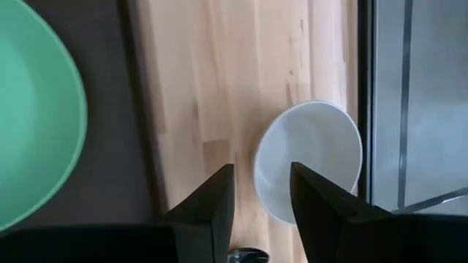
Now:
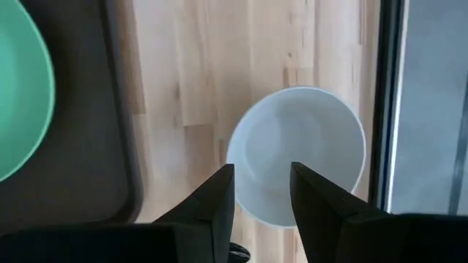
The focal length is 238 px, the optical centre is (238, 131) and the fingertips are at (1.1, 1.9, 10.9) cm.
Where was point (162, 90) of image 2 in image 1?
[182, 110]
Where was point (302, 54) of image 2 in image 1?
[301, 71]
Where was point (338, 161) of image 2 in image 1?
[338, 162]
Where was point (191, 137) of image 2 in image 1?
[210, 152]
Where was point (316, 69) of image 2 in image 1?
[312, 83]
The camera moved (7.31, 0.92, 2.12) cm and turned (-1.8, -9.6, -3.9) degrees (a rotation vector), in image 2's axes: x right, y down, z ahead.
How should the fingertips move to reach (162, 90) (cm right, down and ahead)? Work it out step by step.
Match in image 1: (182, 110)
Lens distortion: small
With the camera's turn undone = (182, 110) rotated by (1.8, 9.6, 3.9) degrees = (224, 101)
Parallax in x = 224 - 162 = 62 px
Pixels from centre = 224 - 238 = -14 px
Depth = (focal length * move right - pixels from centre * move ahead) / parallax = (238 * 7.31 - (-14) * 2.12) / 62 = (1739.78 - (-29.68)) / 62 = 1769.46 / 62 = 28.5 cm
Right of the camera = (x - centre x) * depth / focal length = (162 - 238) * 28.5 / 238 = -9.1 cm
Down from the camera = (y - centre y) * depth / focal length = (90 - 131) * 28.5 / 238 = -4.9 cm
From the fingertips = (right, down, depth) - fingertips = (-9.1, -4.9, 28.5) - (1.1, 1.9, 10.9) = (-10.2, -6.8, 17.6) cm
Is that point where the fingertips would close? no
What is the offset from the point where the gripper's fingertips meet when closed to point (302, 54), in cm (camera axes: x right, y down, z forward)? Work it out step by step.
Match in image 1: (301, 71)
Lens distortion: small
With the camera's turn undone = (301, 71) rotated by (1.8, 9.6, 3.9) degrees = (351, 65)
Parallax in x = 351 - 302 = 49 px
Pixels from centre = 351 - 238 = 113 px
Depth = (focal length * move right - pixels from centre * move ahead) / parallax = (238 * 7.31 - 113 * 2.12) / 49 = (1739.78 - 239.56) / 49 = 1500.22 / 49 = 30.6 cm
Right of the camera = (x - centre x) * depth / focal length = (302 - 238) * 30.6 / 238 = 8.2 cm
Down from the camera = (y - centre y) * depth / focal length = (54 - 131) * 30.6 / 238 = -9.9 cm
From the fingertips = (right, down, depth) - fingertips = (8.2, -9.9, 30.6) - (1.1, 1.9, 10.9) = (7.1, -11.8, 19.7) cm
Is that point where the fingertips would close? no
